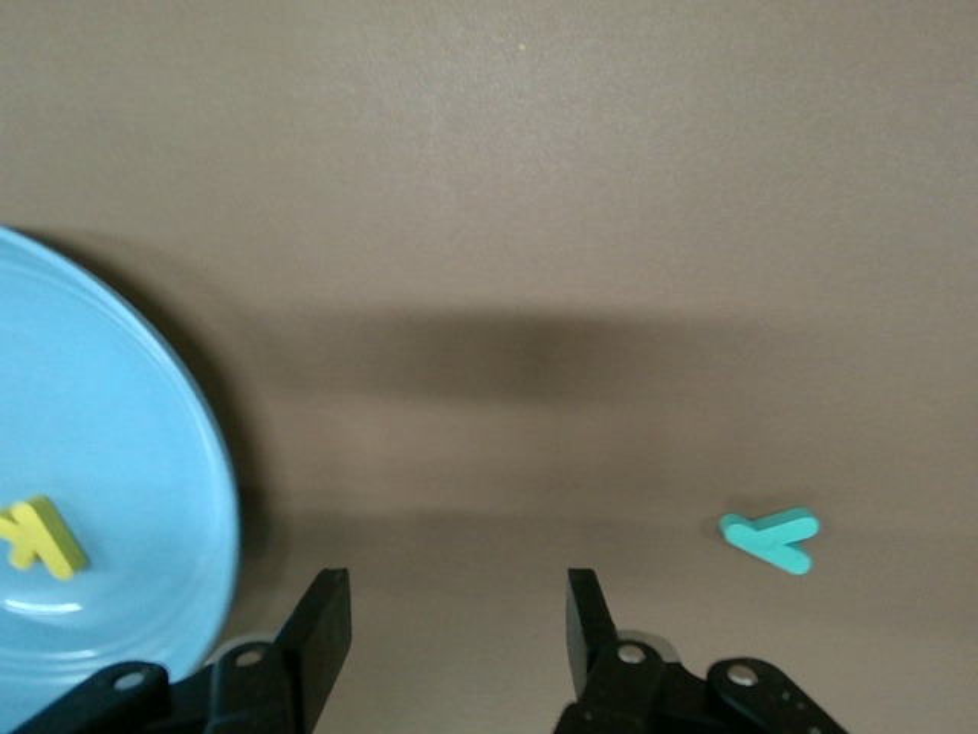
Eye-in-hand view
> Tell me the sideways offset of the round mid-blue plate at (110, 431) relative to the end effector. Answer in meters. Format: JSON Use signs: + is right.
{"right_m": -0.129}
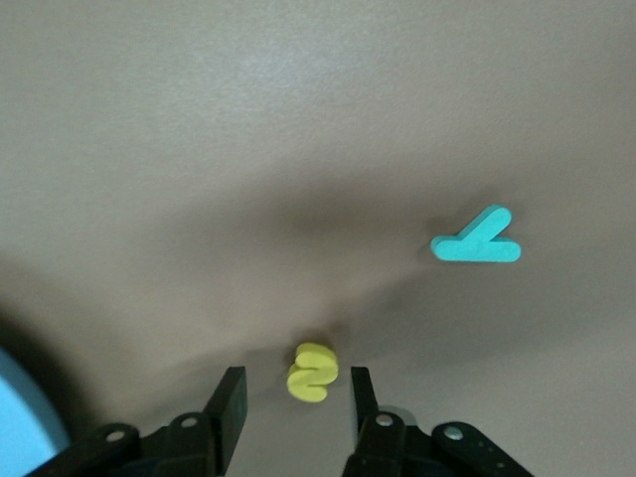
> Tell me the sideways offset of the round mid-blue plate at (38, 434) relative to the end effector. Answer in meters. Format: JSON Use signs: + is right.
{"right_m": -0.100}
